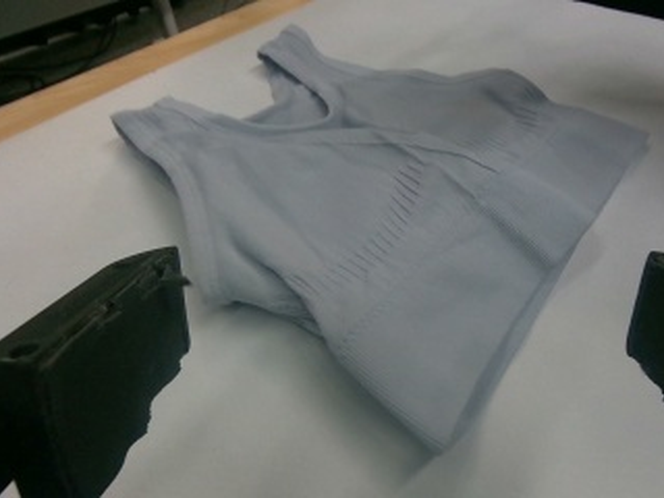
From the viewpoint of this photo, point (65, 44) is 184.3 cm away.
From point (94, 144) to point (158, 372) it is 34.0 cm.
Relative to the camera, point (94, 144) sits at a depth of 36.5 cm.
From the camera's viewpoint, the closer of point (54, 77) and point (548, 94) is point (548, 94).
Measured from the camera, point (115, 374) is 7.0 cm away.
The straight-line distance between point (115, 374) and point (65, 44) is 220.2 cm.
Looking through the camera, point (158, 372) is about 8.1 cm away.
